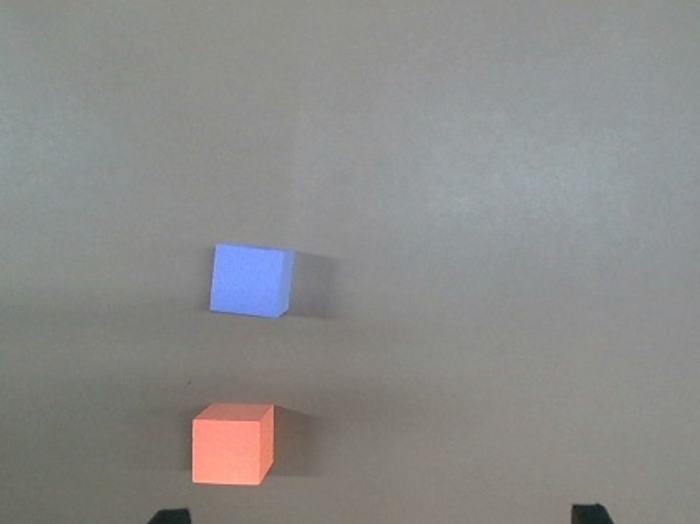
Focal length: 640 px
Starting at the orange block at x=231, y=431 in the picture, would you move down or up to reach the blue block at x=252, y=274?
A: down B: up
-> B
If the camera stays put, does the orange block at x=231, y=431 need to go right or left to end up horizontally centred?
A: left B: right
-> B
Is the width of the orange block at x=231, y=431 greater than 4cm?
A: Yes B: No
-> A
